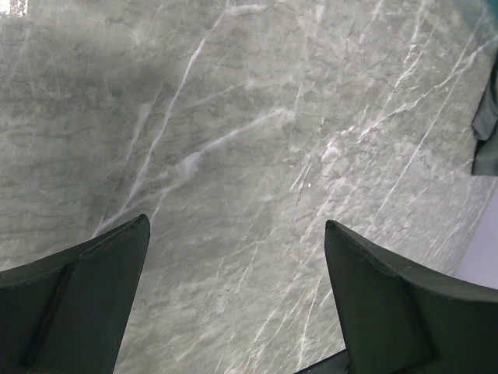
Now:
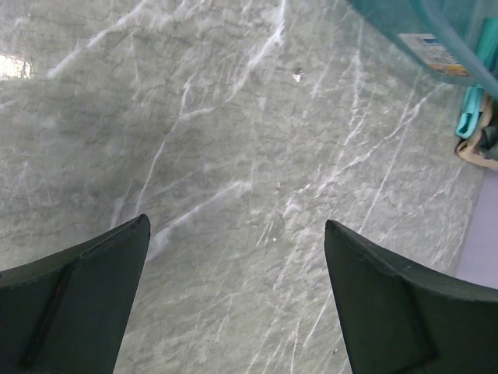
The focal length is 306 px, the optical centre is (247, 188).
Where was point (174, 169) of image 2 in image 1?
[213, 78]
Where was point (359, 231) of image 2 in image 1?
[391, 190]
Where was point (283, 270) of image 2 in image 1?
[313, 222]
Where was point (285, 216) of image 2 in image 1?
[323, 159]
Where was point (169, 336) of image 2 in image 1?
[188, 281]
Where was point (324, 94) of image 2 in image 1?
[385, 17]
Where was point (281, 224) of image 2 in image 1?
[318, 169]
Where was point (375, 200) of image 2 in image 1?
[412, 158]
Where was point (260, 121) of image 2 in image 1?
[314, 36]
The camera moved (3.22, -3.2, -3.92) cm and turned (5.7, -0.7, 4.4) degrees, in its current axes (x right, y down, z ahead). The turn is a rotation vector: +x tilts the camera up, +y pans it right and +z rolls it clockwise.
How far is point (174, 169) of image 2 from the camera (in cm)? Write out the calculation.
In image 1: (213, 78)
Lens distortion: small
Corrected for the turn = (213, 78) rotated by (-5.7, 0.7, -4.4) degrees = (211, 114)
Shift in y = 114 − 169 = -55 px
Pixels from centre = 114 − 188 = -74 px
Depth = (focal length × move down − pixels from centre × move ahead) / shift = (306 × (-3.2) − (-74) × (-3.92)) / (-55) = (-979.2 − 290.08) / (-55) = -1269.28 / (-55) = 23.1 cm
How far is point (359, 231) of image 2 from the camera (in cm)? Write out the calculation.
In image 1: (391, 190)
Lens distortion: small
Corrected for the turn = (391, 190) rotated by (-5.7, 0.7, -4.4) degrees = (397, 209)
Shift in x = 397 − 359 = 38 px
Pixels from centre = 397 − 247 = 150 px
Depth = (focal length × move right − pixels from centre × move ahead) / shift = (306 × 3.22 − 150 × (-3.92)) / 38 = (985.32 − (-588)) / 38 = 1573.32 / 38 = 41.4 cm
